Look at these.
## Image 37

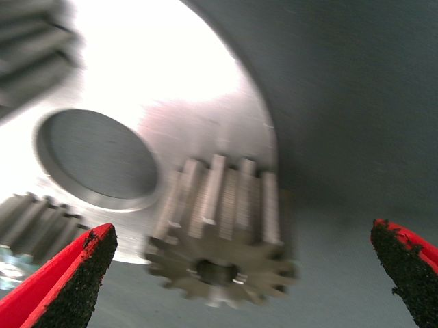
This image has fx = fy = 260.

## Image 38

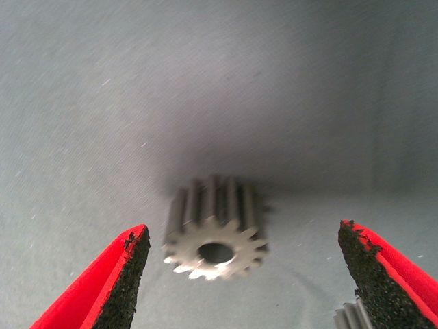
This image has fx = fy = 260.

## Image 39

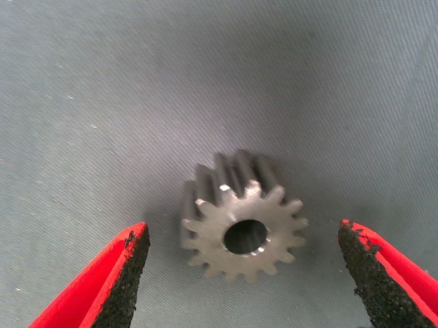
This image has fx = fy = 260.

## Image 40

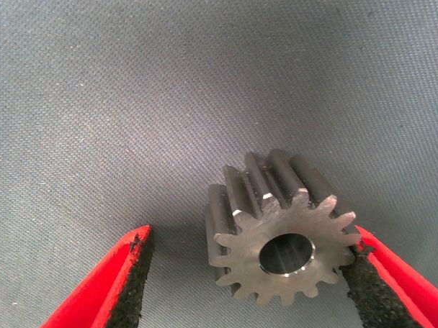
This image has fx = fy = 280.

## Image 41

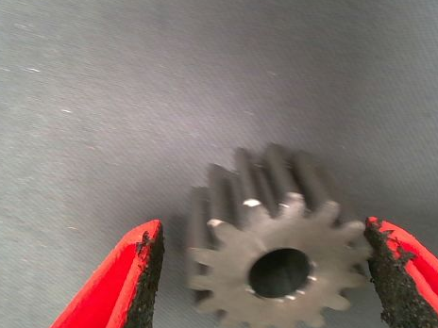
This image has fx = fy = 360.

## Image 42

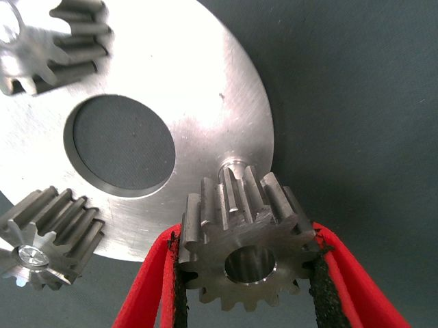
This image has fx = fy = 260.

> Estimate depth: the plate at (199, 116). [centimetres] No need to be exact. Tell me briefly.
The depth is 11 centimeters.
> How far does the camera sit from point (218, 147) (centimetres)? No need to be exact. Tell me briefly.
It's about 12 centimeters away.
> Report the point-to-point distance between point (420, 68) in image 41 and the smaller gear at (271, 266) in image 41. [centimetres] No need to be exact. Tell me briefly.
My estimate is 6 centimeters.
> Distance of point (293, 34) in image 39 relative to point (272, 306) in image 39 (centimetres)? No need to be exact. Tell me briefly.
Somewhere around 14 centimeters.
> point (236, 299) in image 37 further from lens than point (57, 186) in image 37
No.
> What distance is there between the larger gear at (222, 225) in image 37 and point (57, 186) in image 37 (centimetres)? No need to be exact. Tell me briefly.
I'd say 8 centimeters.
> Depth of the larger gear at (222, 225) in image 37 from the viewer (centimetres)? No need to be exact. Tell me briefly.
About 8 centimeters from the camera.
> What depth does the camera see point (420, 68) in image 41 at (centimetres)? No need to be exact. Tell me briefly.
9 centimeters.
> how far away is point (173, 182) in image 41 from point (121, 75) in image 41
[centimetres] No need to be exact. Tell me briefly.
I get 3 centimeters.
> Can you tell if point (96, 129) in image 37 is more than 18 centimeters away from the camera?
No.
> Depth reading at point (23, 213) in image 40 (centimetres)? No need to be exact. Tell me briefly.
I'd say 9 centimeters.
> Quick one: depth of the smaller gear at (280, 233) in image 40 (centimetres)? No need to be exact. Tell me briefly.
7 centimeters.
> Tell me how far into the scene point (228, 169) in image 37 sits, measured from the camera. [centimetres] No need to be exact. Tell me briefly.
9 centimeters or so.
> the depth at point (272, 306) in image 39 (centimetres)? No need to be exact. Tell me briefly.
Its depth is about 14 centimeters.
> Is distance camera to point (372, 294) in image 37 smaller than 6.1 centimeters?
No.
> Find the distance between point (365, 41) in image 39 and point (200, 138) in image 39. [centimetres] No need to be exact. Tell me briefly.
Somewhere around 7 centimeters.
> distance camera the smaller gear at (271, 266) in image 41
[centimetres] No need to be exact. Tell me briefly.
Roughly 9 centimeters.
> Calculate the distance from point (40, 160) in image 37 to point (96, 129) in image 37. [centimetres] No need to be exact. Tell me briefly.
About 3 centimeters apart.
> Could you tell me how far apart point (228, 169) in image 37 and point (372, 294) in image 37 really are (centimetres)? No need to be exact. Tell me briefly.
My estimate is 12 centimeters.
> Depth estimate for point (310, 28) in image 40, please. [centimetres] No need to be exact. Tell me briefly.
Looks like 7 centimeters.
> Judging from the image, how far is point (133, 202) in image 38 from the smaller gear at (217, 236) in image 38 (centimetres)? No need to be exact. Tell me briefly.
5 centimeters
